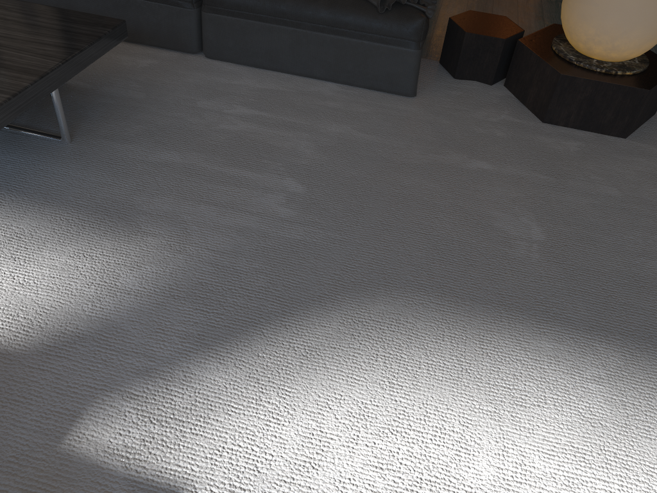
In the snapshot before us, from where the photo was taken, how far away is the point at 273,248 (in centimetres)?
177

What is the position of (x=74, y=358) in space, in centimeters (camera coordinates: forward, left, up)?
(141, 63, -28)

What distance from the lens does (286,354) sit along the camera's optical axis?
147 cm

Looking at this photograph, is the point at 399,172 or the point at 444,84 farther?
the point at 444,84

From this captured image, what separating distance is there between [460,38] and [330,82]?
2.14 feet

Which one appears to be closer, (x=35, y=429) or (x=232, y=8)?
(x=35, y=429)

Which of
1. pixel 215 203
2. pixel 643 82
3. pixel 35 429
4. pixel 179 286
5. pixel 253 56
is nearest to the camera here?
pixel 35 429

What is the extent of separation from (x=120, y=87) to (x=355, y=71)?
3.39 feet

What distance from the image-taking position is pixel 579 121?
248 cm

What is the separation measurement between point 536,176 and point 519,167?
0.26 feet

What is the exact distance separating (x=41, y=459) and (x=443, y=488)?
87 cm

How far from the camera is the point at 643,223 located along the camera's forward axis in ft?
6.65

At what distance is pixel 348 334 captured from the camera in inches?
60.7

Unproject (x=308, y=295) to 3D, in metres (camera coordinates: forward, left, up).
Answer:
(1.64, 0.06, -0.14)

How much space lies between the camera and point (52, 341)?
144 centimetres

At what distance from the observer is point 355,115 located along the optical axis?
8.00 ft

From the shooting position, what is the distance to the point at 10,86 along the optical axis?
176cm

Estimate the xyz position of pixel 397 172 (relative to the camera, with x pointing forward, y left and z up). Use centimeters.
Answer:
(214, -26, 28)

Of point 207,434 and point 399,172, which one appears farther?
point 399,172

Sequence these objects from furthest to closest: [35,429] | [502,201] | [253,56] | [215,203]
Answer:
1. [253,56]
2. [502,201]
3. [215,203]
4. [35,429]

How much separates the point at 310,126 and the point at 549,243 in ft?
3.42

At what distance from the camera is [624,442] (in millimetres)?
1364

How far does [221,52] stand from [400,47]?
845mm
